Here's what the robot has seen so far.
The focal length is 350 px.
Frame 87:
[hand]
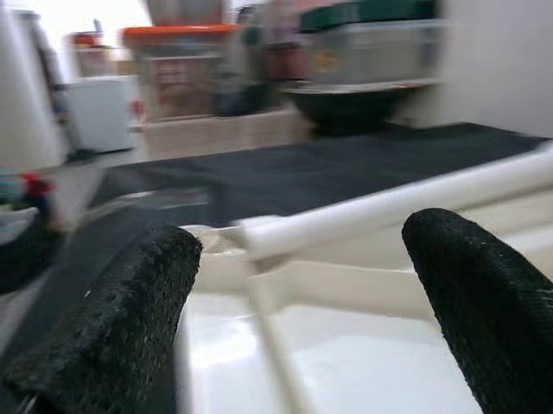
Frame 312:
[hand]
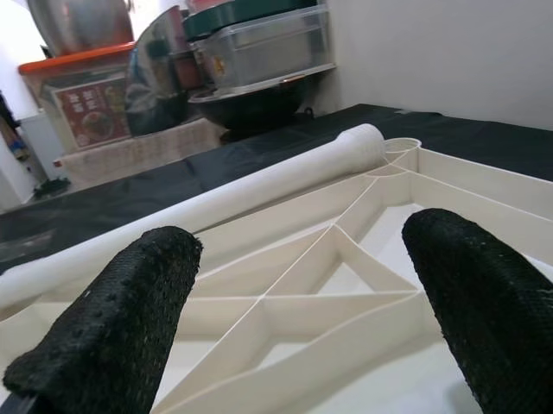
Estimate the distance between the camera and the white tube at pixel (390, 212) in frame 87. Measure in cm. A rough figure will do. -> Around 31 centimeters.
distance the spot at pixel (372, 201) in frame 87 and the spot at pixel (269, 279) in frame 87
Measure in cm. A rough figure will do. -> Around 11 centimeters.
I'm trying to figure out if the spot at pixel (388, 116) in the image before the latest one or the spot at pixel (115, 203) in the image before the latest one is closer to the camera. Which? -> The spot at pixel (115, 203) in the image before the latest one.
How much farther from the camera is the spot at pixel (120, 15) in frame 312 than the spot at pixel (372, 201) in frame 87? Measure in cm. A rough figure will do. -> 78 centimeters.
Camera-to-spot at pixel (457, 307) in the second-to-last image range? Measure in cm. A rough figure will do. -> Around 8 centimeters.
